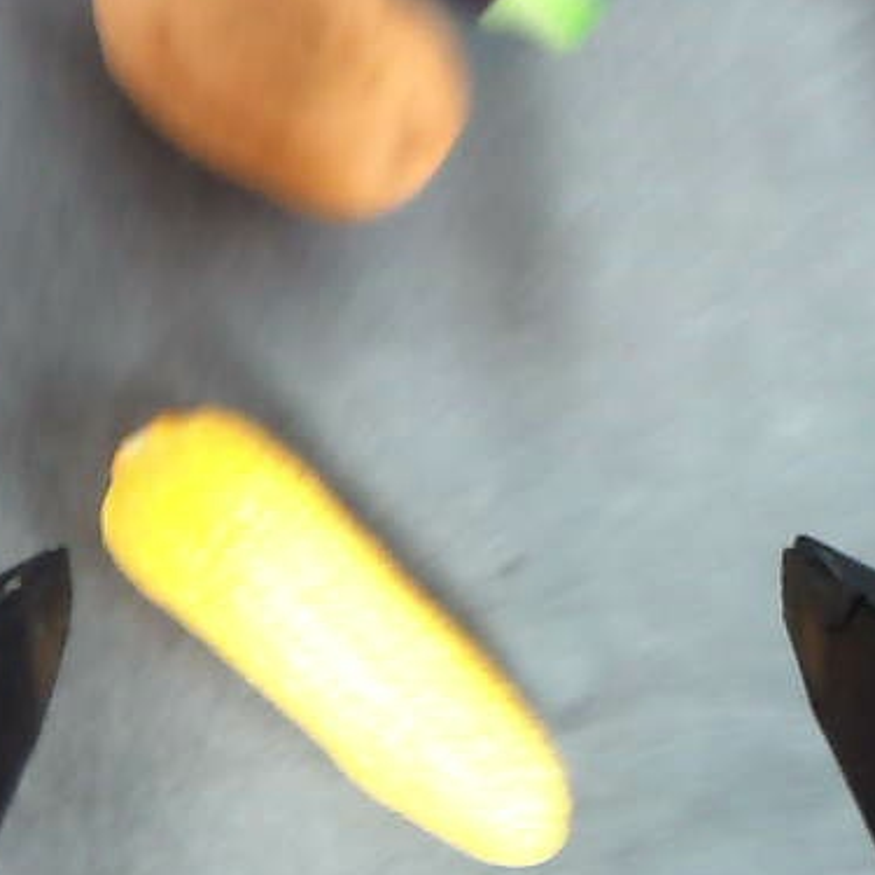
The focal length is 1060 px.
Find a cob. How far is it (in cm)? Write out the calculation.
Location: (339, 633)
Edges: (282, 711), (406, 575)
Apparent size = √((406 − 282)² + (711 − 575)²) = 184 px
Physical size ≈ 4.1 cm
Distance = focal length × physical size / apparent size = 1060 × 4.1 / 184 = 23.6 cm
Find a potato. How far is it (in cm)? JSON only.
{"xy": [278, 31], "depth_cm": 24.4}
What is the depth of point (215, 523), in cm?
23.2
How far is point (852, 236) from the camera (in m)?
0.339
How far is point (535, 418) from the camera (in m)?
0.299
